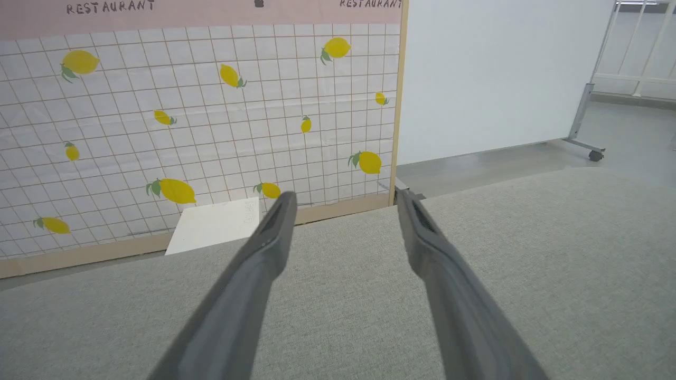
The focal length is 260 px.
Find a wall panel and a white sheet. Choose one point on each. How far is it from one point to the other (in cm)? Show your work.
Wall panel: at (185, 105), depth ≈ 65.7 cm
White sheet: at (216, 224), depth ≈ 71.6 cm
Difference across the image ≈ 31.9 cm
Depth difference = 71.6 - 65.7 = 5.9 cm
Distance = √(difference across the image² + depth difference²) = √(31.9² + 5.9²) = 32.4 cm
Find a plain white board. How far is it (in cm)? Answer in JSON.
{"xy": [491, 79], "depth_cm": 109.2}
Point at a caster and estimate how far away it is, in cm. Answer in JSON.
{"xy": [596, 155], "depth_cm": 126.4}
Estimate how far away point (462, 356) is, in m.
0.061
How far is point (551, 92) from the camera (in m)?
1.218
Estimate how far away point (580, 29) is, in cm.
110.7
